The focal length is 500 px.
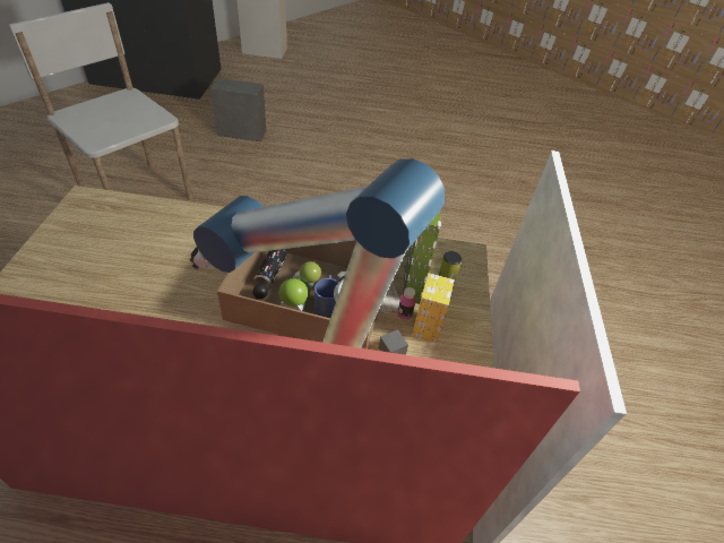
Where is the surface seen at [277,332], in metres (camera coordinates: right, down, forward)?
(-0.225, 0.162, 1.340)

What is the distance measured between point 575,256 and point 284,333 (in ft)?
2.437

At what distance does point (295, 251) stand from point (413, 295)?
1.344ft

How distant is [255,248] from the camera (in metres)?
0.866

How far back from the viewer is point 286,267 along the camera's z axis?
4.960 ft

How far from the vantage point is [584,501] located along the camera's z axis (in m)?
1.733

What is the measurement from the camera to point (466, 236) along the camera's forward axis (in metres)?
2.619

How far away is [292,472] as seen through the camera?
1224mm

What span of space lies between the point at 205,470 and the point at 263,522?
0.381 metres

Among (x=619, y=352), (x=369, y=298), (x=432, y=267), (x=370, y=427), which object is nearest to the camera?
(x=369, y=298)

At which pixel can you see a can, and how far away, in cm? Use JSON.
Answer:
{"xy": [270, 267], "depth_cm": 143.8}

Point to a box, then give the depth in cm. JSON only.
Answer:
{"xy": [432, 308], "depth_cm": 127.5}

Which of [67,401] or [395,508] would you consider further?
[395,508]

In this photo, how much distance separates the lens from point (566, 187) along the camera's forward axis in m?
1.284

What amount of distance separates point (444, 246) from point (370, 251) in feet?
3.157

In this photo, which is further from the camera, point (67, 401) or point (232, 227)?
point (67, 401)

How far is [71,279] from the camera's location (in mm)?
1421

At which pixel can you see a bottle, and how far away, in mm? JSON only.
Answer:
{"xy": [406, 303], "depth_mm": 1366}

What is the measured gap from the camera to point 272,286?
145.6cm

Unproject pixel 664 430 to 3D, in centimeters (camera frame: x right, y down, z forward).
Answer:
(117.3, 61.6, 194.4)
